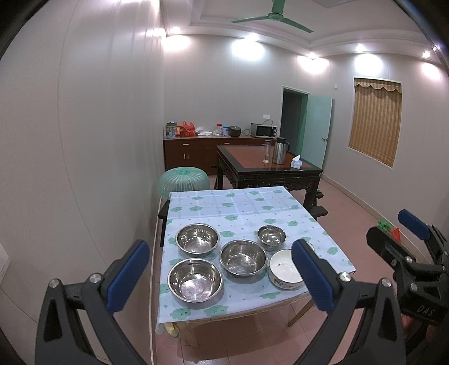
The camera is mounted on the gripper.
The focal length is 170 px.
Operator: Set the gripper width for the small steel bowl at pixel (197, 240): how wide is it, in centimeters?
Robot: 15.3cm
Operator: I need the actual distance from the blue-green patterned cloth at pixel (236, 212) to the small steel bowl at pixel (197, 240), not the on-screen one. Give it in centimeters.
Robot: 29.1cm
